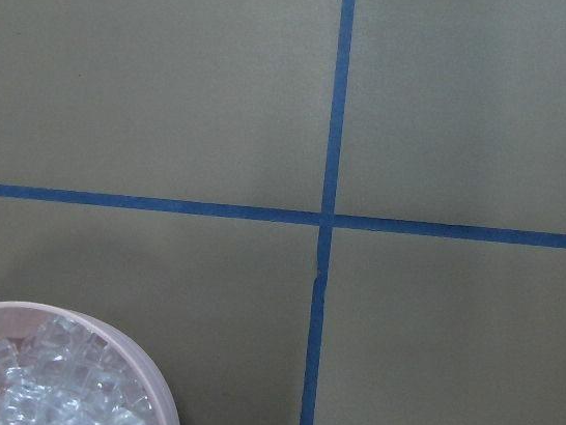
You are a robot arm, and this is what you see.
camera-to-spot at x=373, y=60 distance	15.0 in
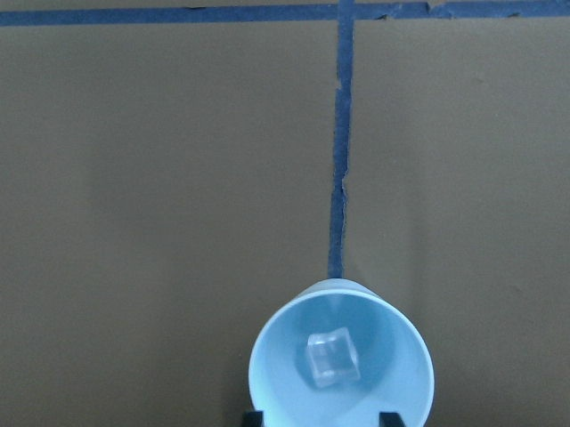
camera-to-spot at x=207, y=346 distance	10.4 in
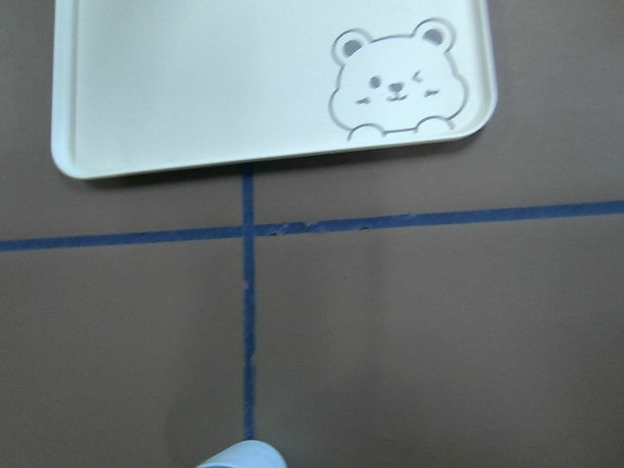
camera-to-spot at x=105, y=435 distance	14.7 in
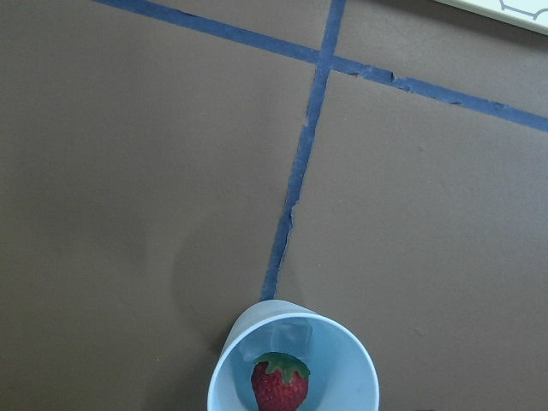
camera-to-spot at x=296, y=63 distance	10.5 in
